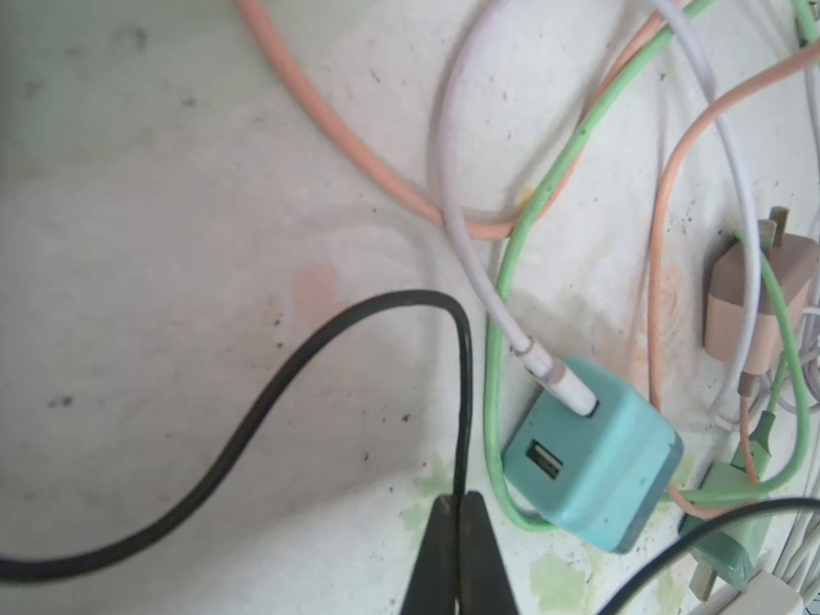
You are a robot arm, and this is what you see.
The teal charger at (590, 470) is approximately 0.05 m in width.
The photo places the brown adapter at (791, 253) at a depth of 0.17 m.
